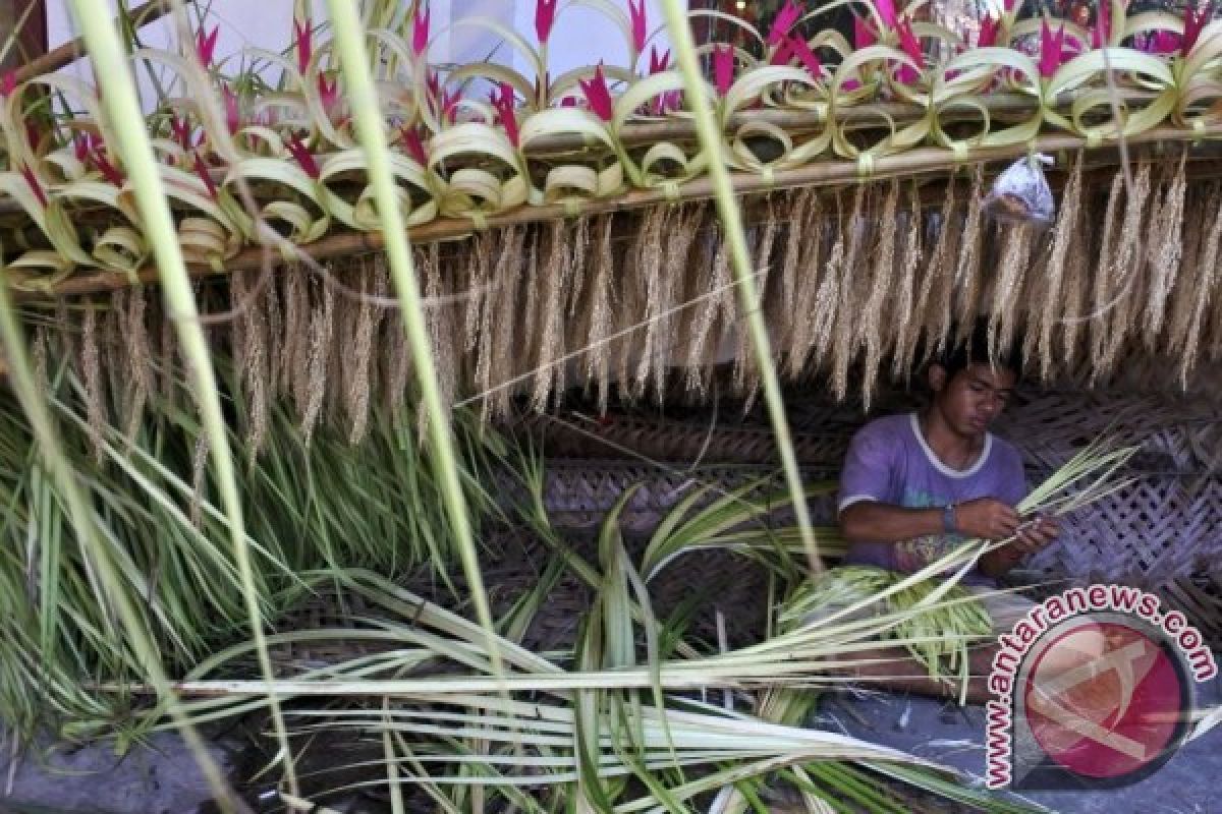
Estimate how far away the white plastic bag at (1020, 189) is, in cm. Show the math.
Edge pixels: (1038, 153), (1038, 224)
Real span: about 6.8 cm
Span in the image = 224 - 153 = 71 px
Focal length: about 990 px
Depth = focal length * real span / span in the image = 990 * 6.8 / 71 = 94.8 cm
